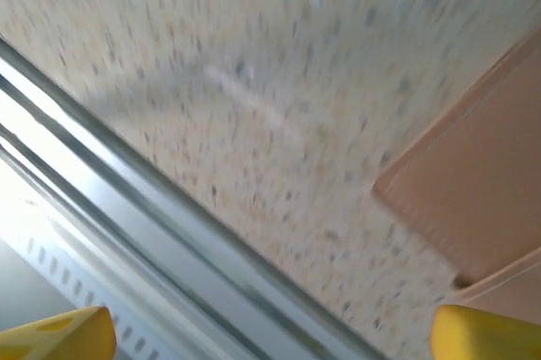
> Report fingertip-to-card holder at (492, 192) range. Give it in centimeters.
8.1cm.
